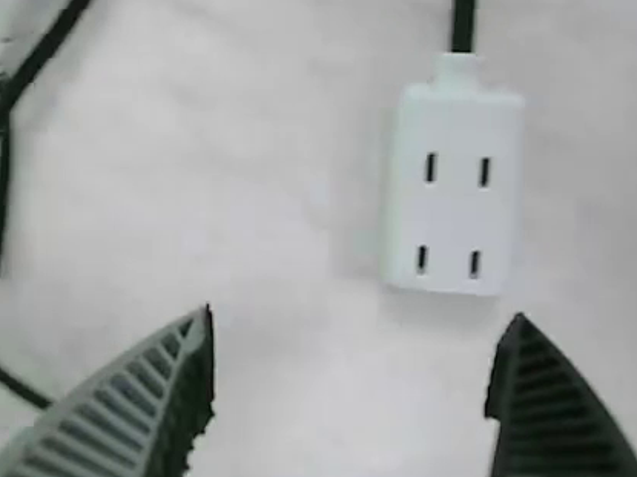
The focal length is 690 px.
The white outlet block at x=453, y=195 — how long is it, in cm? 6.1 cm
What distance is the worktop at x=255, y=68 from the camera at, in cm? 18.2 cm
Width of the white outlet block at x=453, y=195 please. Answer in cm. 3.3 cm
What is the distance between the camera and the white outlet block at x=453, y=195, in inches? 7.0 in
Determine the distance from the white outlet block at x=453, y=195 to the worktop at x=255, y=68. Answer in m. 0.061 m
